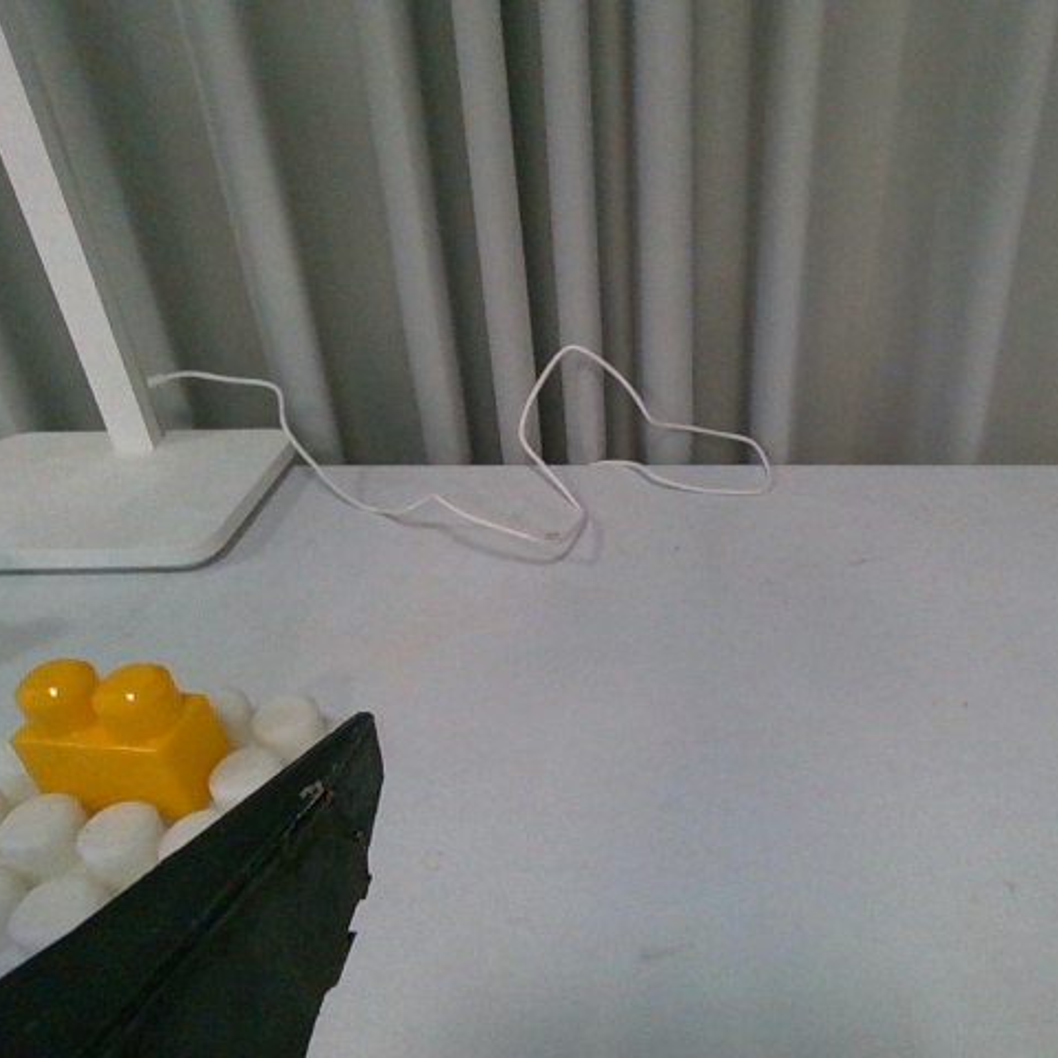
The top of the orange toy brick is 3.0 inches above the table.
